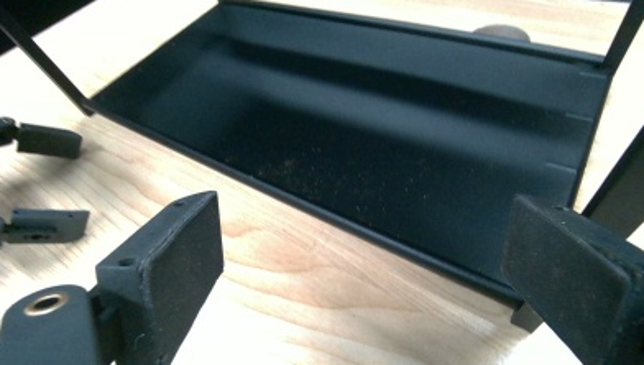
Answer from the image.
Q: So how far away from us is the low shelf at (377, 143) in this picture? Answer in mm. Don't use digits.
A: two hundred twelve millimetres
Q: Let me know the depth of the surface at (347, 87). Answer in mm. Don't use digits.
A: two hundred forty-eight millimetres
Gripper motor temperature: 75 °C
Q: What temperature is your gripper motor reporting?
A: My gripper motor is reporting 75 °C.
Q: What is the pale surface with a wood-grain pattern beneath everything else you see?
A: A wooden tabletop
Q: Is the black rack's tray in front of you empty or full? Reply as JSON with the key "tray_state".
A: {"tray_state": "empty"}
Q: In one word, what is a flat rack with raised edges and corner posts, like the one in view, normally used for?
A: Storage
